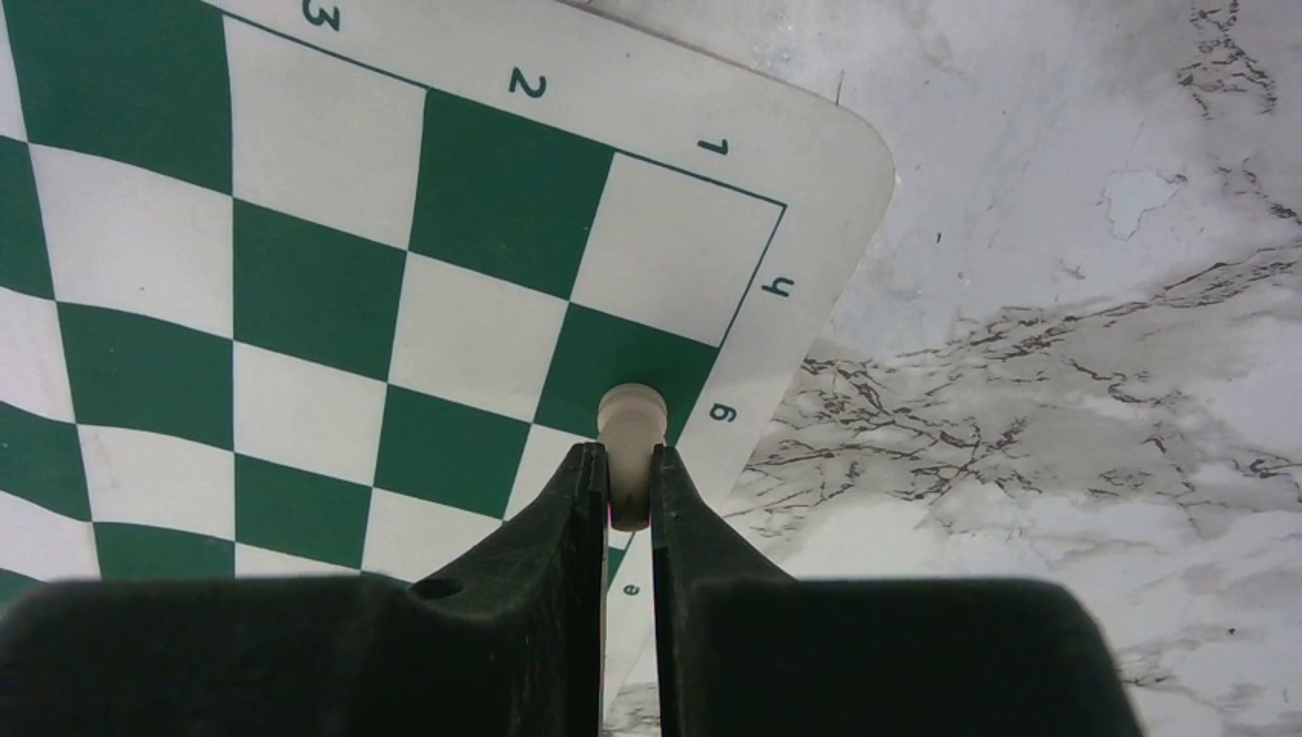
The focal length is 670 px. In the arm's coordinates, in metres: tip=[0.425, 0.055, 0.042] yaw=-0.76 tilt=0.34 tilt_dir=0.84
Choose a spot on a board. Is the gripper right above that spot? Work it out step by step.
Board: pixel (390, 221)
Going straight down, the gripper lands at: (632, 429)
Offset right in the picture ≈ -0.051 m
Offset up in the picture ≈ 0.048 m
Picture right, in the arm's axes = (cos(yaw), sin(yaw)) = (cos(-0.76), sin(-0.76)) = (0.725, -0.689)
Picture up, in the arm's axes = (-sin(yaw), cos(yaw)) = (0.689, 0.725)
Move = offset right * picture right + offset up * picture up = -0.051 * (0.725, -0.689) + 0.048 * (0.689, 0.725) = (-0.004, 0.070) m
New position = tip + move = (0.425, 0.055) + (-0.004, 0.070) = (0.421, 0.125) m
Length of the move = sqrt((-0.004)^2 + 0.070^2) = 0.070 m
Lined up (within 0.02 m)? 0.070 >= 0.02, so no
